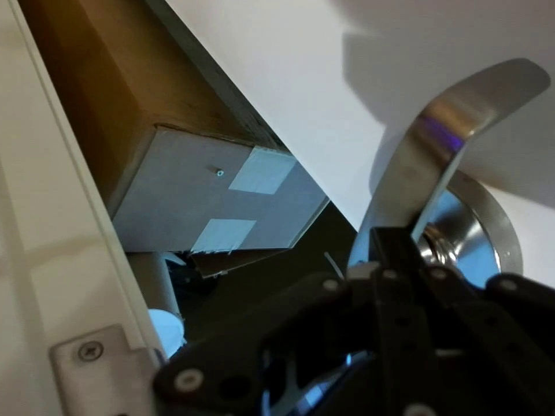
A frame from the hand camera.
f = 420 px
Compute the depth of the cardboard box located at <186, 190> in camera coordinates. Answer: 44.8cm
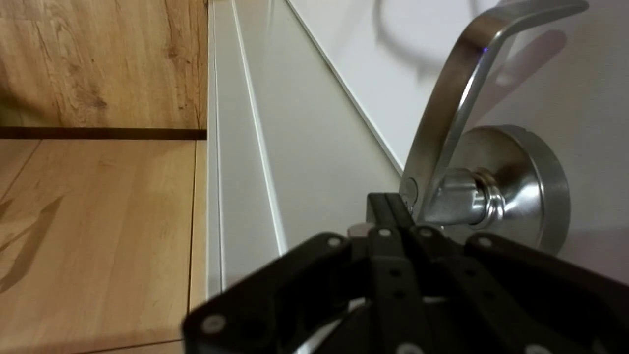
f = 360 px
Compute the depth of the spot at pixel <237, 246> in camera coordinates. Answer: 24.7cm
